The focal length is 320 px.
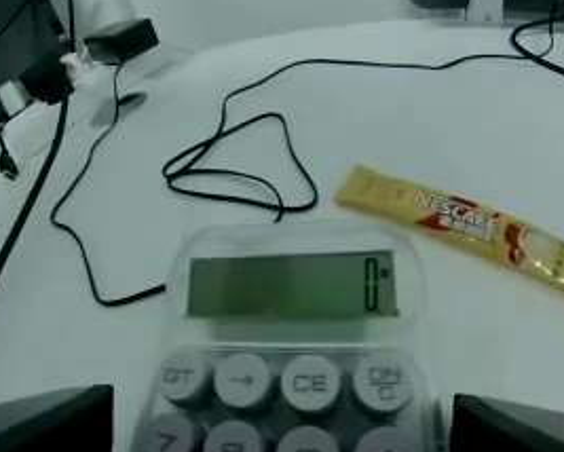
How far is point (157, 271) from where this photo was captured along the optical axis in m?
0.159

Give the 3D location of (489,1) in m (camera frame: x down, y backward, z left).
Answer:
(-0.267, -0.298, -0.240)

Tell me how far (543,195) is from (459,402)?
0.131 metres

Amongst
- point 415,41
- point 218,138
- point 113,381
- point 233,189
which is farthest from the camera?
point 415,41

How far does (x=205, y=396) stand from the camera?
0.091 metres

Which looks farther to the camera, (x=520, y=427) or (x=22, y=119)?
(x=22, y=119)

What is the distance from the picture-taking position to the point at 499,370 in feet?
0.317

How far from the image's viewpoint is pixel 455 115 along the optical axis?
206 millimetres

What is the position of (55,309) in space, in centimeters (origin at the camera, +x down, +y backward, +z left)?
(4.6, -15.4, 12.8)

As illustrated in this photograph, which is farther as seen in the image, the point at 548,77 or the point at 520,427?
the point at 548,77

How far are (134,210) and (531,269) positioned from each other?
0.217 meters

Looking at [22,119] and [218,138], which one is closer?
[218,138]

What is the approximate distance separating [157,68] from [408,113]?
31.3 cm

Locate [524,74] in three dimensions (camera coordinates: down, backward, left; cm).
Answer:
(-13.9, -23.6, -21.7)

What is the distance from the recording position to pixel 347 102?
23.4cm

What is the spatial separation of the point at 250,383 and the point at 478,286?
0.325 feet

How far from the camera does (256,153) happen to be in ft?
0.692

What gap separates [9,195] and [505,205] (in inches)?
15.40

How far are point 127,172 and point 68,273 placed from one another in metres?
0.090

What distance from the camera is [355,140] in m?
0.202

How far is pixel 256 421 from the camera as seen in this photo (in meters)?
0.086

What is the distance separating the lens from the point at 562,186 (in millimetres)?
148

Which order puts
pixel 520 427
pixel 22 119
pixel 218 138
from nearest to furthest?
pixel 520 427 → pixel 218 138 → pixel 22 119
